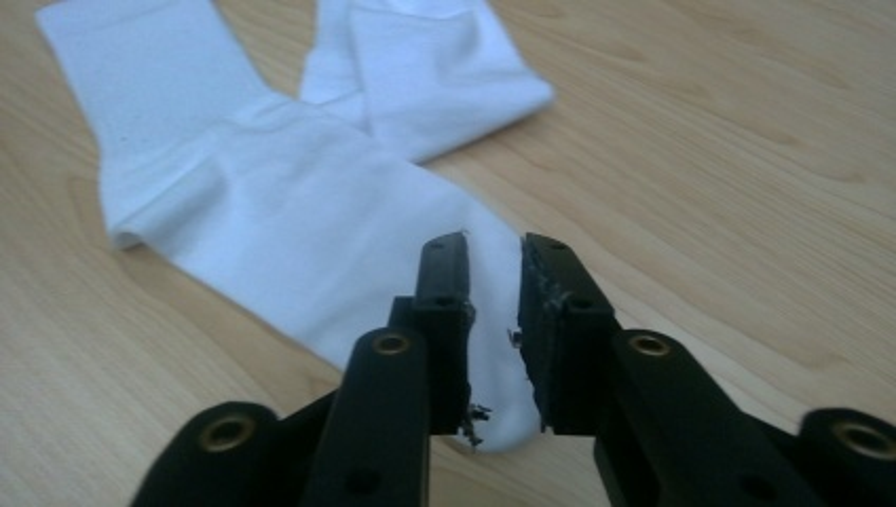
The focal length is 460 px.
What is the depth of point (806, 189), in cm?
21.2
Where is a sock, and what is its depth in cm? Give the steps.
Pixel: (419, 72)
Edge pixels: (303, 80), (544, 80)
Apparent size = 544 - 303 = 241 px
Real size ≈ 10.7 cm
Distance = focal length · real size / apparent size = 460 · 10.7 / 241 = 20.4 cm
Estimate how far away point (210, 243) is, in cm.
16.9
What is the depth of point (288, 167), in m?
0.179
